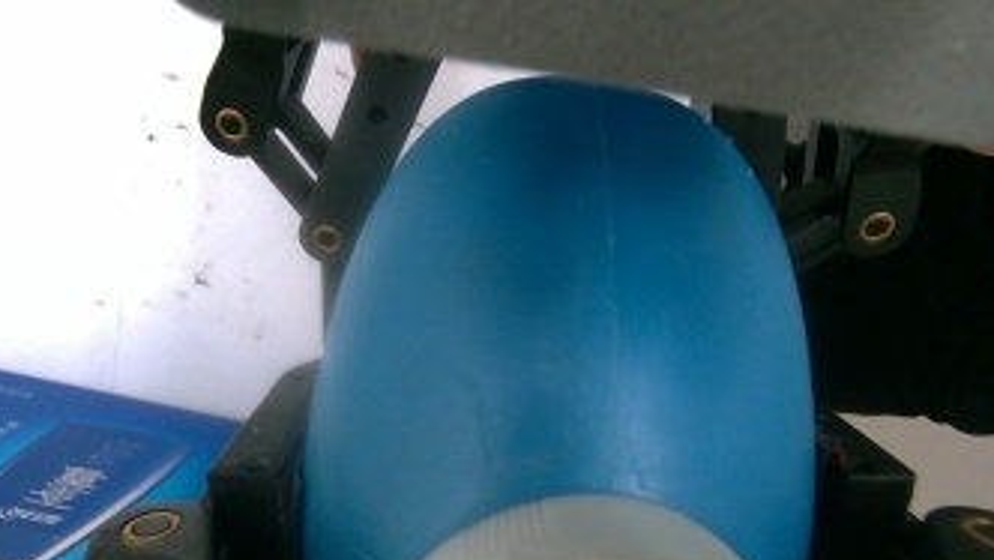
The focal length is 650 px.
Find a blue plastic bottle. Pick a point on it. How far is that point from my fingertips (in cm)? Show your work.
Where the fingertips would meet: at (517, 402), depth ≈ 11.4 cm
Blue plastic bottle: at (564, 360), depth ≈ 6.5 cm
Ahead = object depth - fingertip depth = 6.5 - 11.4 = -4.9 cm
Right of the fingertips ≈ 0.1 cm
Down from the fingertips ≈ -0.7 cm
Total distance = sqrt(ahead^2 + right^2 + down^2) = sqrt((-4.9)^2 + 0.1^2 + (-0.7)^2) = 5.0 cm
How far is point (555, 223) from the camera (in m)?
0.07
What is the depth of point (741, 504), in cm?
6.7
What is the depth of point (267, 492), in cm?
7.3
